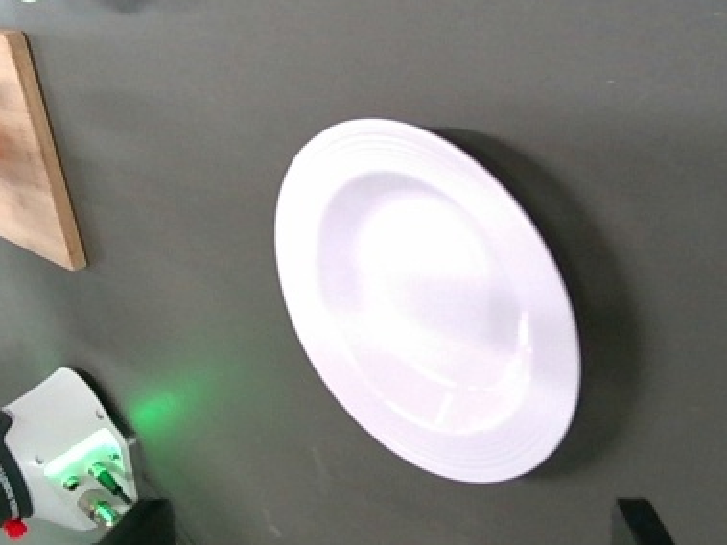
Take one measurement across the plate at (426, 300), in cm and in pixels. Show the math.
Actual span ≈ 21.6 cm
Opposite edges: (327, 129), (528, 473)
Apparent span = √((528 − 327)² + (473 − 129)²) = 398 px
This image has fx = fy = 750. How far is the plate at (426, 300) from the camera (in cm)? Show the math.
Distance = focal length × actual span / apparent span = 750 × 21.6 / 398 = 40.7 cm
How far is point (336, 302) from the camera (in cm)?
47.9
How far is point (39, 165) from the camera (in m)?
0.723
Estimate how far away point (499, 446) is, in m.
0.413
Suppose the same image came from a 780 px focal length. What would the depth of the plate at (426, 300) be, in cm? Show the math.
Distance = focal length × actual span / apparent span = 780 × 21.6 / 398 = 42.3 cm
